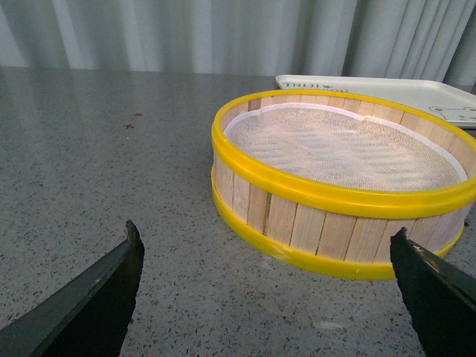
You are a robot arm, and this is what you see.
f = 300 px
Input: Is the yellow-rimmed wooden steamer basket at (328,228) positioned to the left or right of the gripper in this frame? Tell me briefly.
Output: Right, judging by the image.
Input: How far is the yellow-rimmed wooden steamer basket at (328,228) from where the picture was taken? Round it. Tell me briefly.
Output: Estimated at 18 centimeters.
